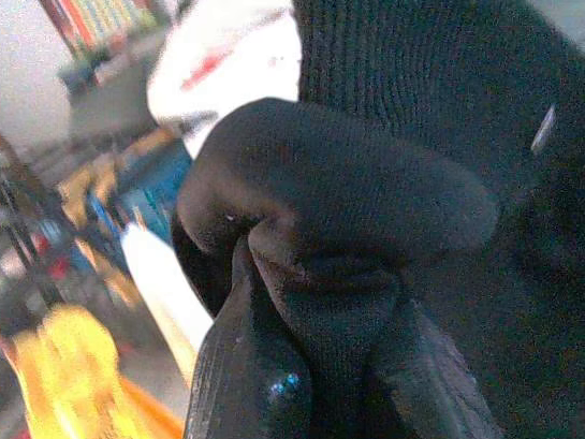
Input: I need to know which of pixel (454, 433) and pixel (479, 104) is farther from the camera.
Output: Pixel (479, 104).
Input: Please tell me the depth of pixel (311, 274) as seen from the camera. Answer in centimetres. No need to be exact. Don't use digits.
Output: Six centimetres.
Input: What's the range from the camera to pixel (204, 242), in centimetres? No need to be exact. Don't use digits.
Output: Nine centimetres.
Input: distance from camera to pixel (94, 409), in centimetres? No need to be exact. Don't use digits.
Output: Forty-four centimetres.
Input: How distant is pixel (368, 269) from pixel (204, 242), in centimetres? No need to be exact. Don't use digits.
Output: Four centimetres.
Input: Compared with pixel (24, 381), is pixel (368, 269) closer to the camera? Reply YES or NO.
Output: YES.
